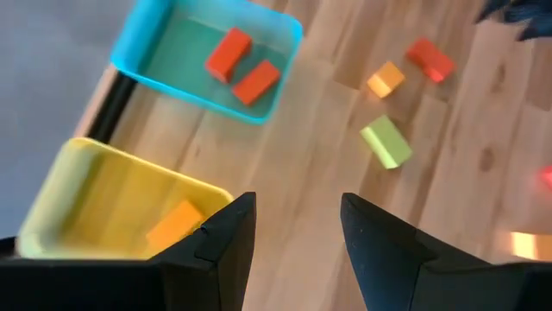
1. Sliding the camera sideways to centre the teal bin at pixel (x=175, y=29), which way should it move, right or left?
Left
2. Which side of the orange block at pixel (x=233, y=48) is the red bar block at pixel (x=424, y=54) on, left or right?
Right
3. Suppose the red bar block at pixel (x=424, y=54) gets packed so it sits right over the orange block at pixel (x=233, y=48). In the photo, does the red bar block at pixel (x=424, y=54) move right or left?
Left
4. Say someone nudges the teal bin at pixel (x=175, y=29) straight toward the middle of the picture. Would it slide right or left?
Right
